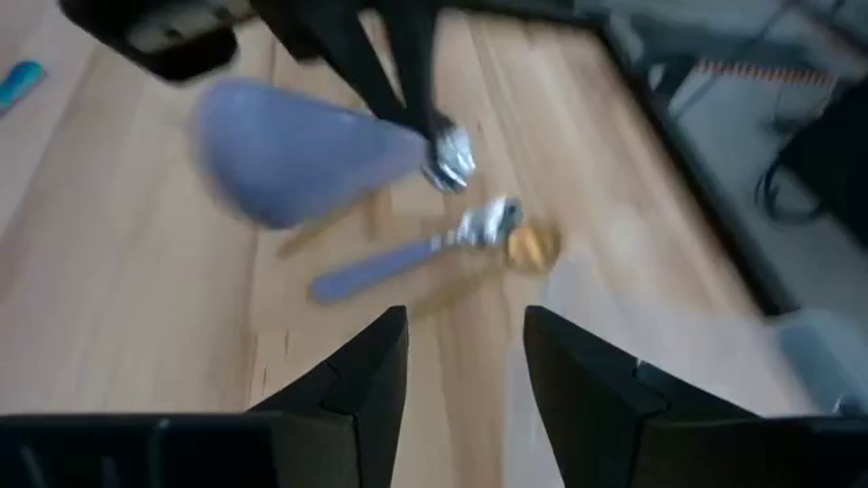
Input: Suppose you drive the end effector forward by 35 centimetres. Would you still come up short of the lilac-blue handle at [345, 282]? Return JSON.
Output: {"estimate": false}
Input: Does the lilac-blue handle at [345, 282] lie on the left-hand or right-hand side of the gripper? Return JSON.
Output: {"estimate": "left"}
